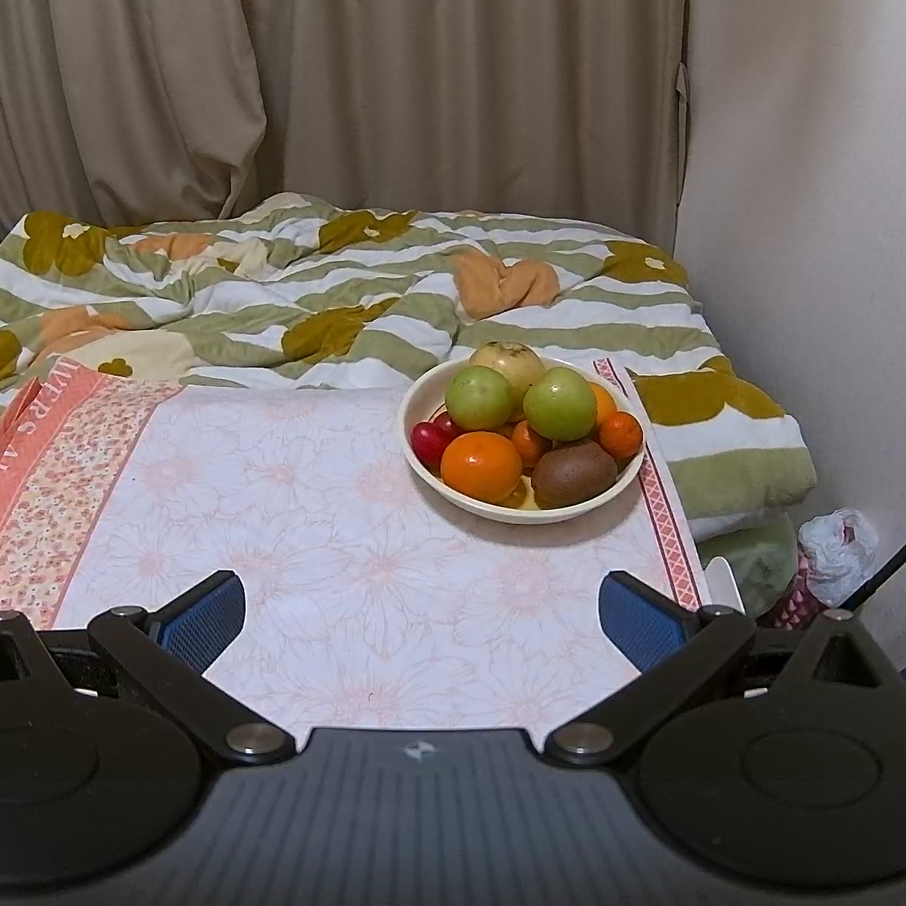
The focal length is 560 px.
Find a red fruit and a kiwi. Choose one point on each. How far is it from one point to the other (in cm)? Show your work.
Red fruit: at (428, 441), depth: about 42.5 cm
Kiwi: at (569, 475), depth: about 39.3 cm
Gap across the image: about 10.3 cm
Depth gap = 42.5 - 39.3 = 3.2 cm
Straight-line distance = sqrt(gap across the image^2 + depth gap^2) = sqrt(10.3^2 + 3.2^2) = 10.8 cm
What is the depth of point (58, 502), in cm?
43.0
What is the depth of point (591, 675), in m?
0.317
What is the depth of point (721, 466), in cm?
59.4
